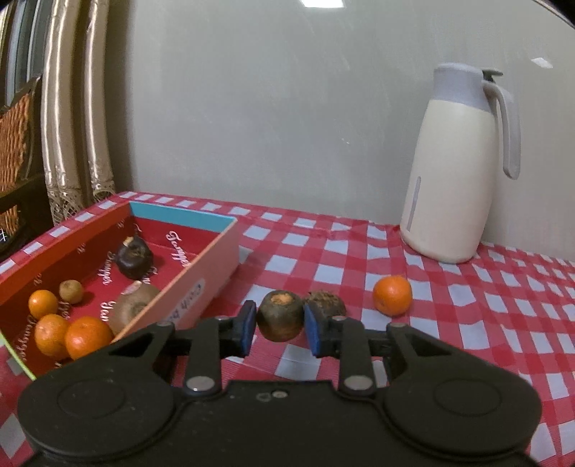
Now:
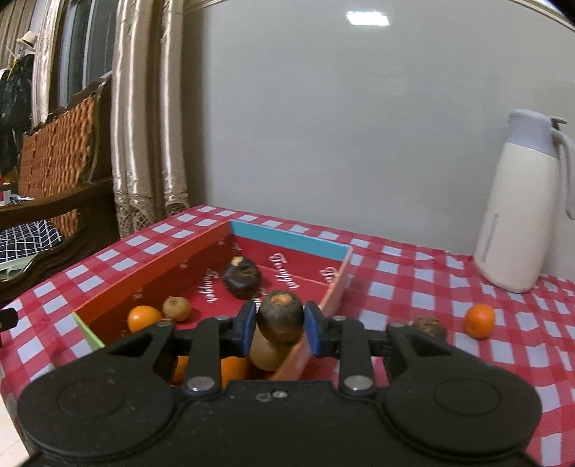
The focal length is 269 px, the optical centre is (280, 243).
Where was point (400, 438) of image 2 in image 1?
on the gripper
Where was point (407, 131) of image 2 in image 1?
[321, 98]
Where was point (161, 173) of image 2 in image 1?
[88, 163]
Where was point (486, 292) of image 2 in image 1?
[410, 263]
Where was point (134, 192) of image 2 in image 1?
[62, 185]
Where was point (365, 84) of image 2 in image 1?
[277, 54]
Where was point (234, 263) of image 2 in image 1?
[126, 243]
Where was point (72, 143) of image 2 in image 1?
[12, 142]
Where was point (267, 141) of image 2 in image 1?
[183, 121]
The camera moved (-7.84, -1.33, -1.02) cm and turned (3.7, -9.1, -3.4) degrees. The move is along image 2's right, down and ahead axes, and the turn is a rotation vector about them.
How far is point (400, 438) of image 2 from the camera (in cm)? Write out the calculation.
In image 1: it moves with the camera, so can't triangulate
Estimated depth ≈ 3.8 cm
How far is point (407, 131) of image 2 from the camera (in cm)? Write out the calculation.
In image 1: (321, 98)
Lens distortion: too large to triangulate
Estimated depth ≈ 40.7 cm
